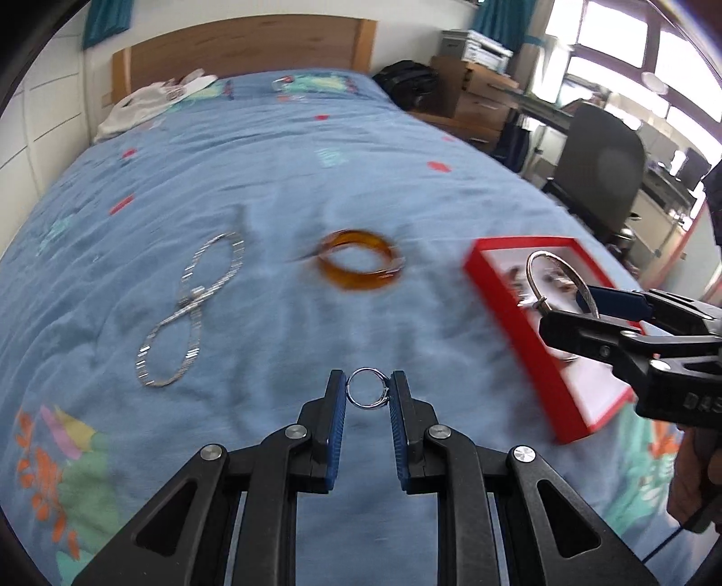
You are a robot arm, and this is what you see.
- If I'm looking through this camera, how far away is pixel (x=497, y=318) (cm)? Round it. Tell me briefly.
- In camera coordinates, pixel (x=497, y=318) has a depth of 23 centimetres.
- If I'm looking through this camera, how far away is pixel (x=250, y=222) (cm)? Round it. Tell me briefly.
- In camera coordinates, pixel (x=250, y=222) has a depth of 26 centimetres.
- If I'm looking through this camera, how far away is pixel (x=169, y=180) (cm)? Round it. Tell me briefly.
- In camera coordinates, pixel (x=169, y=180) has a depth of 32 centimetres.
